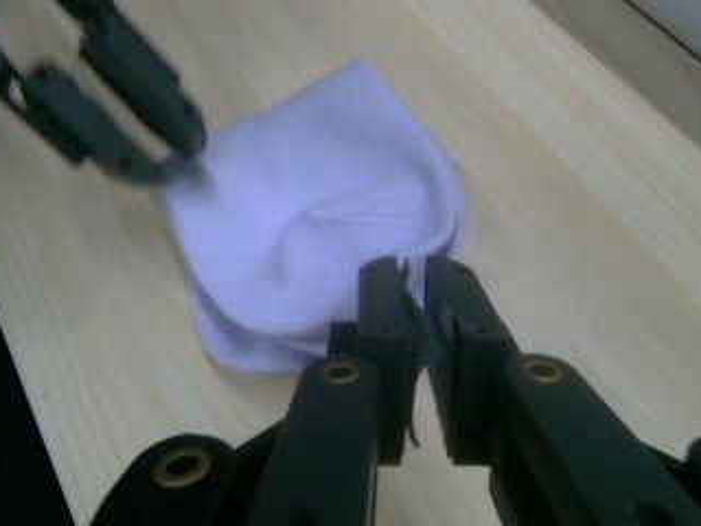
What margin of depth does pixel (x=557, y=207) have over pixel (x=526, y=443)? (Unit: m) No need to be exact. about 0.11 m
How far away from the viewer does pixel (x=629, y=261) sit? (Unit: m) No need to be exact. about 0.15 m
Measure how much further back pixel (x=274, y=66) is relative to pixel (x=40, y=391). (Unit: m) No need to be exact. about 0.04 m
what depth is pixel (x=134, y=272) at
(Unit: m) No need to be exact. about 0.16 m
